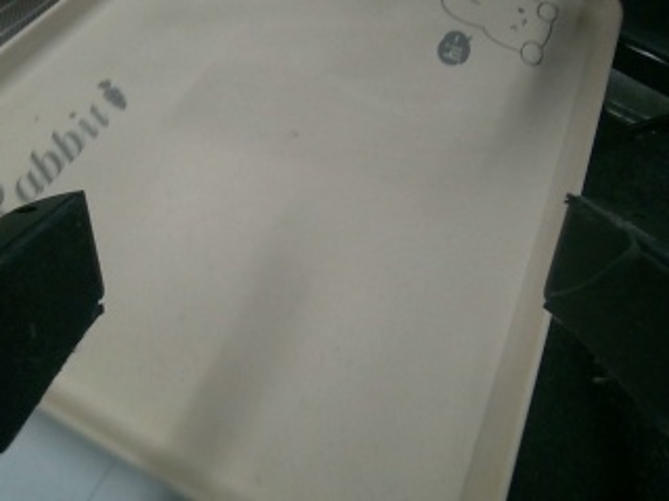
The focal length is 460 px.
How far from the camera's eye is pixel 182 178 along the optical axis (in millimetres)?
196

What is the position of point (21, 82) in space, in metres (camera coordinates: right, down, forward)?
(-0.146, -0.079, 0.198)

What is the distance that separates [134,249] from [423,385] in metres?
0.126

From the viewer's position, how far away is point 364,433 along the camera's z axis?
0.166 metres

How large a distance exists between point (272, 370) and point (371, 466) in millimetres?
48

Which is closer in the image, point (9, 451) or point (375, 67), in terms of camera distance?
point (9, 451)

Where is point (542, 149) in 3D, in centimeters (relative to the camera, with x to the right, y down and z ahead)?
(10.9, -5.4, 25.1)

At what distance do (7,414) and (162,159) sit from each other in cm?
15.4

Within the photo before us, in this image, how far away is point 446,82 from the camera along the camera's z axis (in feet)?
0.848

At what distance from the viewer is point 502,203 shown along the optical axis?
0.229 metres

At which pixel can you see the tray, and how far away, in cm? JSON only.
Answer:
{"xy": [289, 241], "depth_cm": 19.4}

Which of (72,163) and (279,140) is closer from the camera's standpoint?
(72,163)

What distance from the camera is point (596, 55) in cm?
29.2

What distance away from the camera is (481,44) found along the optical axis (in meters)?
0.279

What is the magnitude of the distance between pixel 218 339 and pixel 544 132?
205 millimetres

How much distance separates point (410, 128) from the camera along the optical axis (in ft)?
0.780

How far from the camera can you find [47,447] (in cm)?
14.4

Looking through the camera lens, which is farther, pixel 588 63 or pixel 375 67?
pixel 588 63
